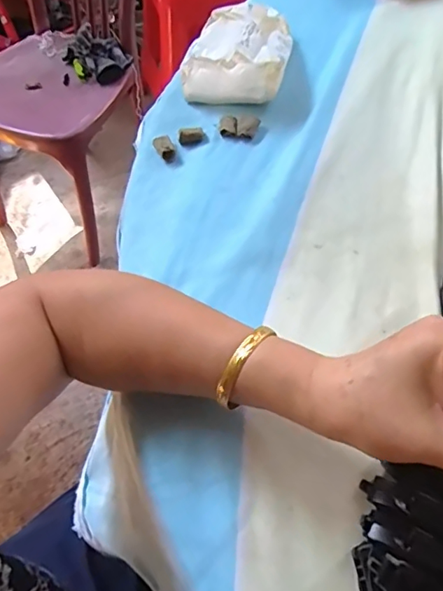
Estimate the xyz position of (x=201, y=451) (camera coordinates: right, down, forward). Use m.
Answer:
(-0.013, 0.099, 0.336)

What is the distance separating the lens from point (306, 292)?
0.40 m

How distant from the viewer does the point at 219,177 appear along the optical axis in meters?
0.47

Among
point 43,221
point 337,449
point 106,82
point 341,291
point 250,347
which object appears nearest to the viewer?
point 250,347

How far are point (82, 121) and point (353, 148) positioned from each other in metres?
0.88

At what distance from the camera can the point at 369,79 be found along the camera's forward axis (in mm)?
536

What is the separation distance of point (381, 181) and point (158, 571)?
35.4 centimetres

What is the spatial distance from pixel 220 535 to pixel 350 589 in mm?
77

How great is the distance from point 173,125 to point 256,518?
1.233 ft

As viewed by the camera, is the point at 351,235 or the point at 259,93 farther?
the point at 259,93

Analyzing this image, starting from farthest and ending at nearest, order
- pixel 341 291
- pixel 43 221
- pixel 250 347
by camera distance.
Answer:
pixel 43 221 → pixel 341 291 → pixel 250 347

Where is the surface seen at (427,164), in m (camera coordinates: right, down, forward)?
(0.190, -0.121, 0.468)

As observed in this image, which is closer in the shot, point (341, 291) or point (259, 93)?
point (341, 291)

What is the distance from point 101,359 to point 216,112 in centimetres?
30.1

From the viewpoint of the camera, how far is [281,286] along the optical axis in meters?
0.40

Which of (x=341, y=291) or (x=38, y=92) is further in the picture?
(x=38, y=92)

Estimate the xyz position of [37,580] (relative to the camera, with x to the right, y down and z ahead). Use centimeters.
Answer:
(-10.0, 15.4, 29.1)

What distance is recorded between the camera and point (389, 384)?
0.25 metres

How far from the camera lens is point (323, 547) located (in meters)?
0.31

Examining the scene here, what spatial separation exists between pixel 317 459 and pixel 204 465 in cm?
7.1

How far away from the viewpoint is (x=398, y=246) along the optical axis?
417 mm

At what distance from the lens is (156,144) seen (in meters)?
0.49

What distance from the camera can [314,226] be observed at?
0.43 m
